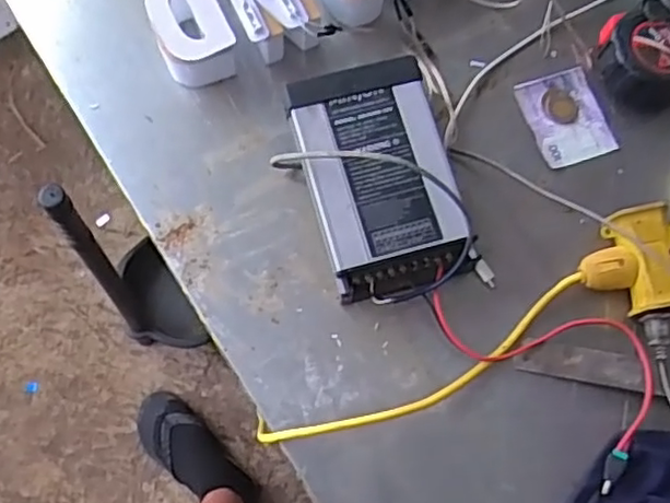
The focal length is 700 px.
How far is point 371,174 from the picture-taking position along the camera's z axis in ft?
1.788

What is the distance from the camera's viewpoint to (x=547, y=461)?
20.74 inches

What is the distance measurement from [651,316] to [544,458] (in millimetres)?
135

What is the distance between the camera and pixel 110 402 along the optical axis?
126.9 centimetres

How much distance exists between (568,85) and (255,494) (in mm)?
900

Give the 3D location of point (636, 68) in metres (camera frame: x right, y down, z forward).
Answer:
(0.253, -0.154, 0.591)

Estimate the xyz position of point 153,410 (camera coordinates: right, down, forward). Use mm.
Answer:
(-325, 285, 1262)

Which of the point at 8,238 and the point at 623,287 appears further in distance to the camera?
the point at 8,238

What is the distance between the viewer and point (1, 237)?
1389mm

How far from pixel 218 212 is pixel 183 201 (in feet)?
0.099

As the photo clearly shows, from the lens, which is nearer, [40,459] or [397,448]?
[397,448]

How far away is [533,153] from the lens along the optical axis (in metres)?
0.619

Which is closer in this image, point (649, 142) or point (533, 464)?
point (533, 464)

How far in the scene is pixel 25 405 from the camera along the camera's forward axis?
1.265 m

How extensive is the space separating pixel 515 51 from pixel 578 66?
5.8 centimetres

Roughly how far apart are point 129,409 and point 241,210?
2.646 ft

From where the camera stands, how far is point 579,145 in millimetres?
618

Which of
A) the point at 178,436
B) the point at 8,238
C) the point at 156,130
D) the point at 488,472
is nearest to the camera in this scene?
the point at 488,472

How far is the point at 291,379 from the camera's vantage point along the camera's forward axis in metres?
0.542

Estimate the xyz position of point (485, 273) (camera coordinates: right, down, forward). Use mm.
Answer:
(122, 18, 569)

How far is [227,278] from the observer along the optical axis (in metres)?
0.566

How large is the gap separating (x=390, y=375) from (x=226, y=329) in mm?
133

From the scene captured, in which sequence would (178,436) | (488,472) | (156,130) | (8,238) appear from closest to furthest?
(488,472)
(156,130)
(178,436)
(8,238)
